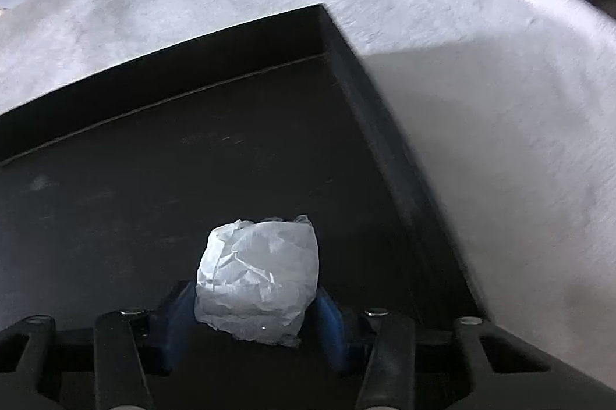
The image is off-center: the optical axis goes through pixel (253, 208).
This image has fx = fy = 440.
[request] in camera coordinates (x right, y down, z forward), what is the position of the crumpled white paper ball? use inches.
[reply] (0.0, 1.0, 4.7)
